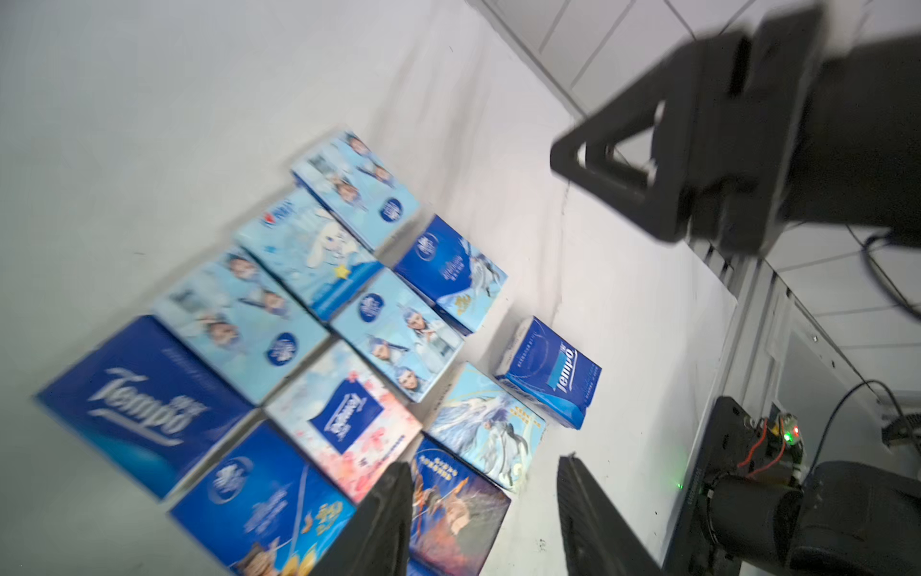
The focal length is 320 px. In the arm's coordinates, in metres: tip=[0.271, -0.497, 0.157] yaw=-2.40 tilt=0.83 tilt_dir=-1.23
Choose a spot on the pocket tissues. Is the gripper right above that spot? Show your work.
Pocket tissues: at (348, 324)
Spot straight below the gripper: (406, 429)
Error right in the picture ~ -0.037 m
Error up in the picture ~ 0.057 m
Picture right, in the arm's axes = (cos(yaw), sin(yaw)) = (cos(-2.40), sin(-2.40)) = (-0.737, -0.675)
Picture up, in the arm's axes = (-sin(yaw), cos(yaw)) = (0.675, -0.737)
Move = error right * picture right + error up * picture up = -0.037 * (-0.737, -0.675) + 0.057 * (0.675, -0.737) = (0.066, -0.017) m
New position = tip + move = (0.271, -0.497) + (0.066, -0.017) = (0.337, -0.514) m
Distance to move = sqrt(0.066**2 + (-0.017)**2) = 0.068 m
Lined up (within 0.02 m)? 0.068 >= 0.02, so no
